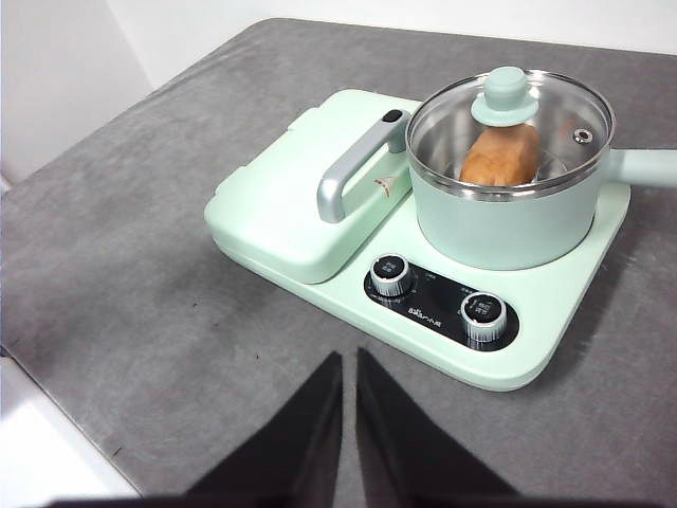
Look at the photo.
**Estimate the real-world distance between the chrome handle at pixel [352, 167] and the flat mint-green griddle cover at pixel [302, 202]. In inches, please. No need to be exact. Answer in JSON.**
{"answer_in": 3}

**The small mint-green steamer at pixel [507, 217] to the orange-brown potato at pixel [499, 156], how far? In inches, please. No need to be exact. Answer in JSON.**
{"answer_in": 2}

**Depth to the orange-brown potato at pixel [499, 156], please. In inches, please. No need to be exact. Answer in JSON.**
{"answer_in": 15}

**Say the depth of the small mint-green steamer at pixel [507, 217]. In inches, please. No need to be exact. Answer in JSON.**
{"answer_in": 14}

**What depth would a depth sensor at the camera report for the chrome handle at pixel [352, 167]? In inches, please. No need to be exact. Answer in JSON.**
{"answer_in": 17}

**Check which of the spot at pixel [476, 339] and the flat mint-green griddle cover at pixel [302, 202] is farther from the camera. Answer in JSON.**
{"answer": "flat mint-green griddle cover at pixel [302, 202]"}

